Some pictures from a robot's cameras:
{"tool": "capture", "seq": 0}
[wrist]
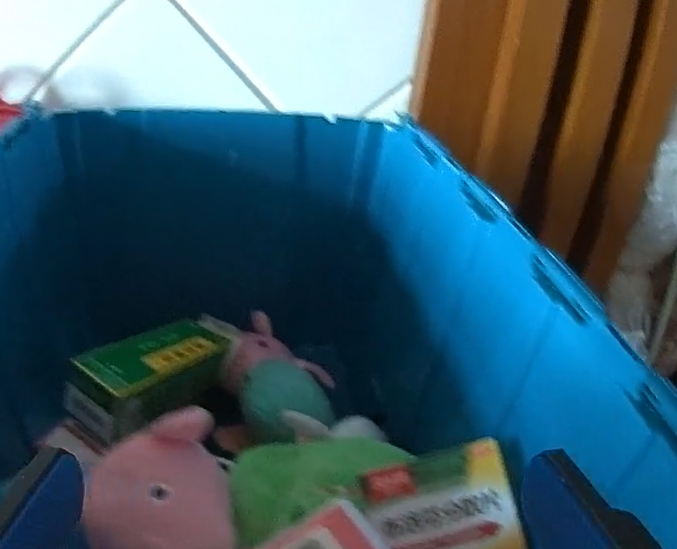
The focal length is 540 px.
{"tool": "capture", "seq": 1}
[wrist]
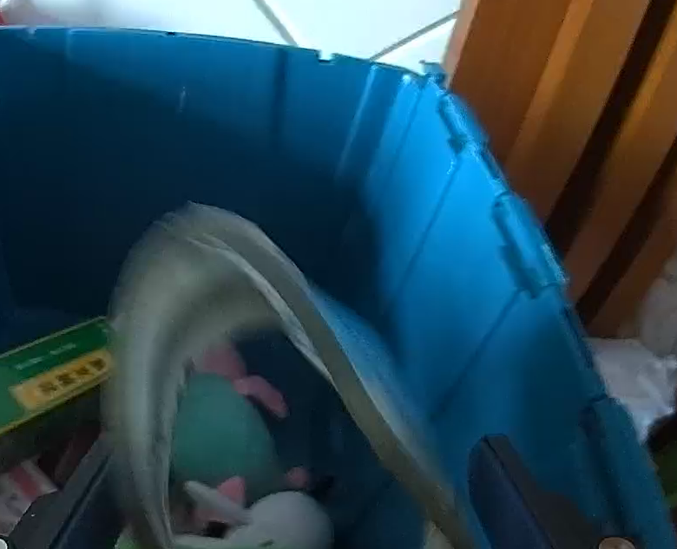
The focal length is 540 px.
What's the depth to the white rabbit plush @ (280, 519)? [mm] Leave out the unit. 289
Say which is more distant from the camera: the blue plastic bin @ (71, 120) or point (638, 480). blue plastic bin @ (71, 120)
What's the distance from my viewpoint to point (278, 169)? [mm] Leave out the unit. 413
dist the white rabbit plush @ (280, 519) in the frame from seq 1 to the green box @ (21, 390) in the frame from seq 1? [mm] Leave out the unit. 170
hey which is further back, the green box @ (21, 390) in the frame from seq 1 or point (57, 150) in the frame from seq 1 point (57, 150) in the frame from seq 1
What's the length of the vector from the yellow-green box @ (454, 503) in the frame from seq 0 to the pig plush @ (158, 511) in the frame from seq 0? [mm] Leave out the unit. 163
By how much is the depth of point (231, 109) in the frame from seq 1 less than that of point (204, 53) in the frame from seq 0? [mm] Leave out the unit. 404
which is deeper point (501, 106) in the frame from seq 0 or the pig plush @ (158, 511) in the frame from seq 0 point (501, 106) in the frame from seq 0
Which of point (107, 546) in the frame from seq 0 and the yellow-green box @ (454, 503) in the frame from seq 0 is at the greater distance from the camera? yellow-green box @ (454, 503) in the frame from seq 0
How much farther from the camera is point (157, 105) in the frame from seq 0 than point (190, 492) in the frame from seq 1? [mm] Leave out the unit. 519
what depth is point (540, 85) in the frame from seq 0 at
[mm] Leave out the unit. 771
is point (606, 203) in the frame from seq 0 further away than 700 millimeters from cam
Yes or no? yes
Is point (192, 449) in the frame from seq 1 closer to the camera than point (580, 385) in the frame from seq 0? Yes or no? no
